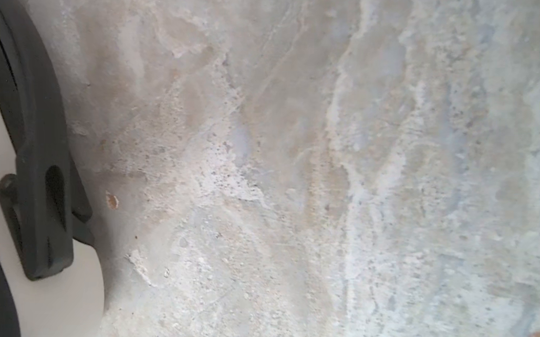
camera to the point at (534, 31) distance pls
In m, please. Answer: 0.172 metres
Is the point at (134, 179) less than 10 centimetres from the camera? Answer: no
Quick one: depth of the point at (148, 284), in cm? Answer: 19.7 centimetres
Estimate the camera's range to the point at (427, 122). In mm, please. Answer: 177 millimetres
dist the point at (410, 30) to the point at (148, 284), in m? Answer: 0.177 metres
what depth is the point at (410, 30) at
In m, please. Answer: 0.180 metres
